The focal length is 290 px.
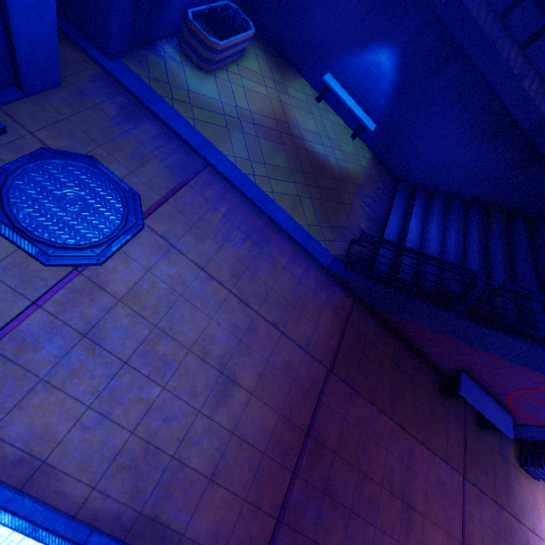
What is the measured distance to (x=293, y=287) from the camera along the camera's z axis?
6.67 meters

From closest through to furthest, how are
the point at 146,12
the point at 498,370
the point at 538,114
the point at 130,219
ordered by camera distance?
the point at 130,219, the point at 146,12, the point at 498,370, the point at 538,114

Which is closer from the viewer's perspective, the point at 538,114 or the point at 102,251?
the point at 102,251

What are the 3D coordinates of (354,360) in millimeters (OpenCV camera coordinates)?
(1980, 2129, 6824)

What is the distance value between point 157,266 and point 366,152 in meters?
9.20

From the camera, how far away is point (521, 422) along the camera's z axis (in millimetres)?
8499

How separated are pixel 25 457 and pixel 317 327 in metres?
5.23

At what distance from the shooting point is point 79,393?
3.92 metres

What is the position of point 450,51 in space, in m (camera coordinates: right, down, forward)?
(5.19, -6.42, 8.38)

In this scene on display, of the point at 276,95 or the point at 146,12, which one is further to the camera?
the point at 276,95

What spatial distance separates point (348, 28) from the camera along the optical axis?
901 cm

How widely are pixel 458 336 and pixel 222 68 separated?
959 cm

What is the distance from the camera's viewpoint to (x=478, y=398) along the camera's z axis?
7.70 meters

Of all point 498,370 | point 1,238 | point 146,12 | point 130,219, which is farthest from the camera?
point 498,370

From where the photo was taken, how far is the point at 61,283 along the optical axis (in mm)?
4292

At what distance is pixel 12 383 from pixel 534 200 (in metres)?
14.6

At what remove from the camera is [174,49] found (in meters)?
7.37

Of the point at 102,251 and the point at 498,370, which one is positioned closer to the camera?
the point at 102,251

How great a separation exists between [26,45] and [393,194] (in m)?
10.5

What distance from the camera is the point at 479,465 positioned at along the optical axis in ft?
25.7

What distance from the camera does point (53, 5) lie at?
4374 mm

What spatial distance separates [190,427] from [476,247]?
9592 millimetres

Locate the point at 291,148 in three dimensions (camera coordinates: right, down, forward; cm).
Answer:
(56, -365, 847)
